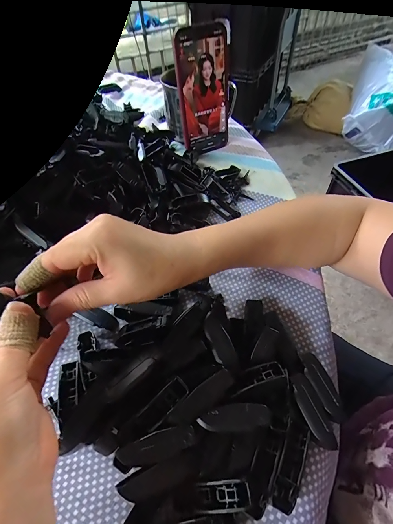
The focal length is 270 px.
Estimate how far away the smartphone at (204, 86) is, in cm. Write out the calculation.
Edges: (198, 24), (211, 151)
Real size across the line of sight: about 18.9 cm
Size in pixels = sqrt((211 - 198)^2 + (151 - 24)^2) = 128 px
Distance from the camera = focal length * real size / size in pixels = 270 * 18.9 / 128 = 39.9 cm
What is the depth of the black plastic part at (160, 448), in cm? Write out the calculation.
Edges: (120, 463), (194, 431)
Real size across the line of sight: about 5.6 cm
Size in pixels = sqrt((194 - 120)^2 + (463 - 431)^2) = 81 px
Distance from the camera = focal length * real size / size in pixels = 270 * 5.6 / 81 = 18.7 cm
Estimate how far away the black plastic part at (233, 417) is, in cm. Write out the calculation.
Edges: (196, 419), (270, 417)
Real size across the line of sight: about 5.4 cm
Size in pixels = sqrt((270 - 196)^2 + (419 - 417)^2) = 74 px
Distance from the camera = focal length * real size / size in pixels = 270 * 5.4 / 74 = 19.7 cm
